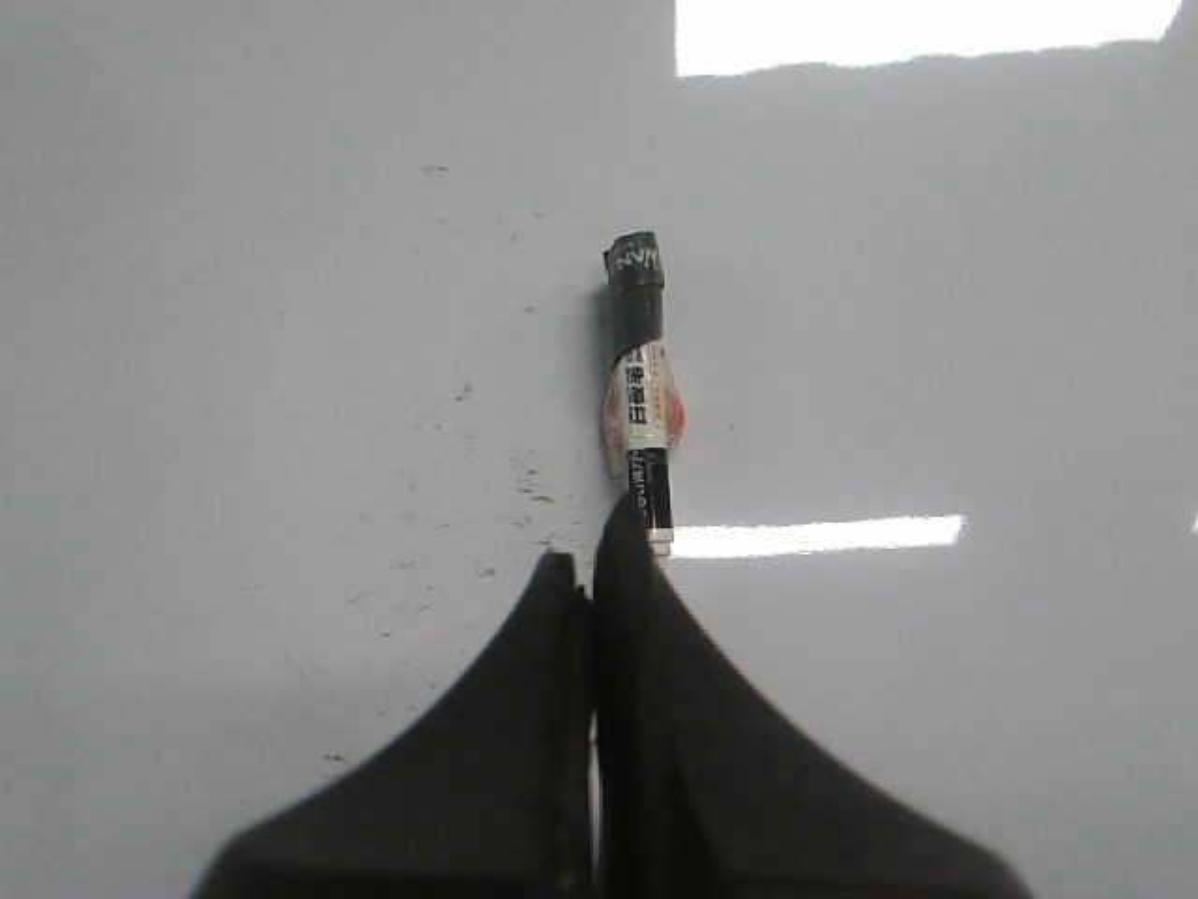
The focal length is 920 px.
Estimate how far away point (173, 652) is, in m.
0.326
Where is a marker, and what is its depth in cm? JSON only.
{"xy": [642, 407], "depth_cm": 31.9}
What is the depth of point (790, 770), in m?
0.072
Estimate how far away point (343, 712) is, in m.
0.322
